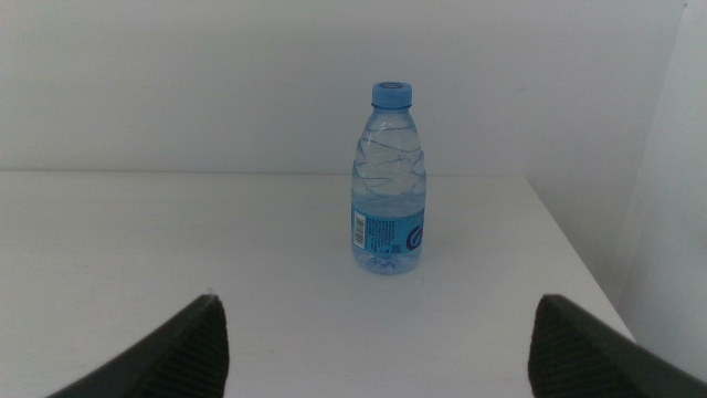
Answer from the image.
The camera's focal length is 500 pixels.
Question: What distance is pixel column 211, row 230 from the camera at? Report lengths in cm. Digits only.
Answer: 50.7

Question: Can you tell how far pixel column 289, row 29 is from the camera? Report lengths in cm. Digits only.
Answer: 57.2

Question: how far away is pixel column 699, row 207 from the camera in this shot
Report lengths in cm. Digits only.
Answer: 51.9

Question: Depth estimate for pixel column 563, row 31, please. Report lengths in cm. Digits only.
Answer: 56.6

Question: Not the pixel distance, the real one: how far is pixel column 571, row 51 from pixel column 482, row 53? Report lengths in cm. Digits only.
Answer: 10.2

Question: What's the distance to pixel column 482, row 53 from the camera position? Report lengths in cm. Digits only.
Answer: 58.0

